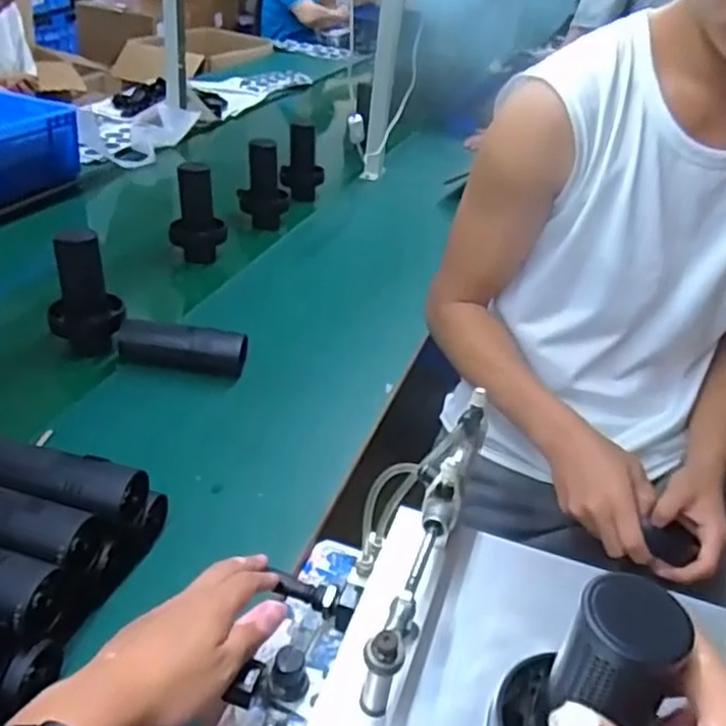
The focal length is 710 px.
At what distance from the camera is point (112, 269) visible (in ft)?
5.542

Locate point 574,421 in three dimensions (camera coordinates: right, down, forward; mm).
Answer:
(208, 57, 695)

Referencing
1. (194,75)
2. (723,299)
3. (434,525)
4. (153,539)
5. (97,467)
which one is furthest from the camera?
(194,75)

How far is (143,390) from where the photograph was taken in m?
0.900

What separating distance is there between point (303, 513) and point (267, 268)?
58.8 cm

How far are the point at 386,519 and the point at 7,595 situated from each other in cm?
28.4

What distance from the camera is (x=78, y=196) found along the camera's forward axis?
1.545 m

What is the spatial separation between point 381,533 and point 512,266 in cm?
37.8

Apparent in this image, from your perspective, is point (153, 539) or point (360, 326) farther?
point (360, 326)

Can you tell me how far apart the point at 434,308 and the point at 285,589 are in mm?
400

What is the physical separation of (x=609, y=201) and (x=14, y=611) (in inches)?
24.89

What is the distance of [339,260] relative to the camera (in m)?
1.289

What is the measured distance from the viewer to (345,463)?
0.835 m

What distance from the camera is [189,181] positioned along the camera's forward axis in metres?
1.209

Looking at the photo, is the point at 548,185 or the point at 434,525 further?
the point at 548,185

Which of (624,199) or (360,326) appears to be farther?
(360,326)

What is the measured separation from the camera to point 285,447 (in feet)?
2.780

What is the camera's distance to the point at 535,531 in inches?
31.76

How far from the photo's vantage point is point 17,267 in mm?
1189

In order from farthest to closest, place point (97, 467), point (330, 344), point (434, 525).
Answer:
point (330, 344) > point (97, 467) > point (434, 525)

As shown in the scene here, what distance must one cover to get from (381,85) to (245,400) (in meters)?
1.119

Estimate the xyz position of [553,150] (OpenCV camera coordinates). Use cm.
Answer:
(19.6, -21.9, 72.7)

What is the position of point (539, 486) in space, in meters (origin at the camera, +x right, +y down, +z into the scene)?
(0.200, 0.140, 0.802)
